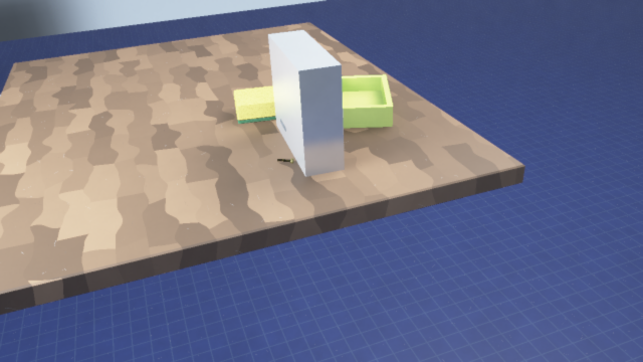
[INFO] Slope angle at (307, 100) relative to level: 90°
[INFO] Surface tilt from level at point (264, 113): 89°
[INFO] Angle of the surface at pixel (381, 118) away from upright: 0°
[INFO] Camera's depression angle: 30°
